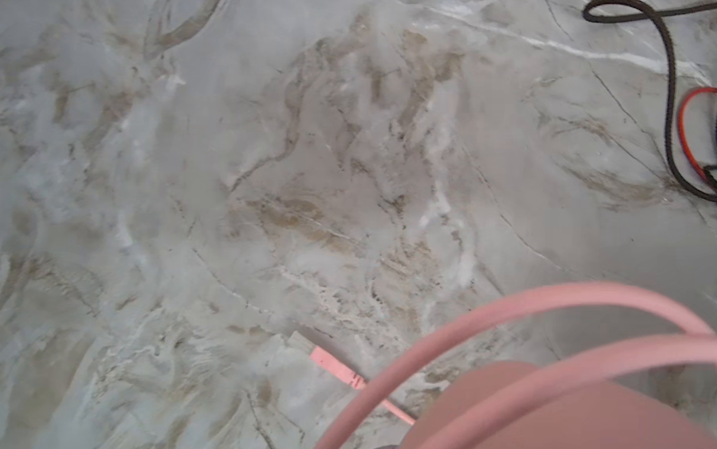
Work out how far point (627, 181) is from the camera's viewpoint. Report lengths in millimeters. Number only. 282
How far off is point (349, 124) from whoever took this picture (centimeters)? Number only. 28.9
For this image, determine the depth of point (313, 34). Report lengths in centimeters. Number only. 30.7
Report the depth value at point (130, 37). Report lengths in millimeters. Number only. 302
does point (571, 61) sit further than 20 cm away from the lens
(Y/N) Y
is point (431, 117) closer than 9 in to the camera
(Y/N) N
